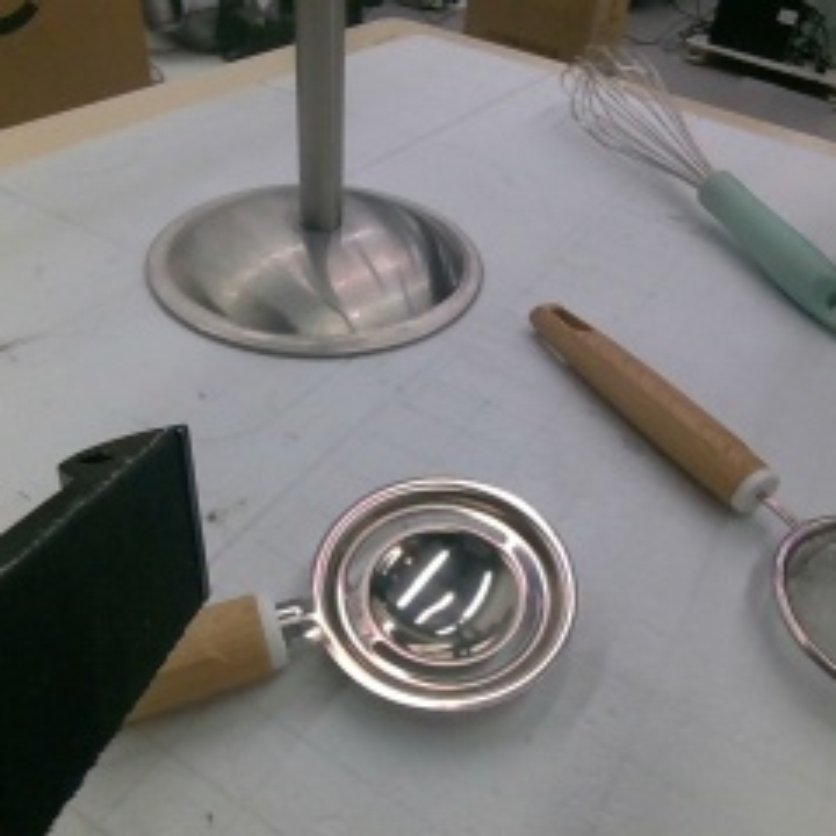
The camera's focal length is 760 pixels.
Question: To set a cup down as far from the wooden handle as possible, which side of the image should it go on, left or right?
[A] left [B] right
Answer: A

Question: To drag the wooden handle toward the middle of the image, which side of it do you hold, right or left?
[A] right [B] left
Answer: B

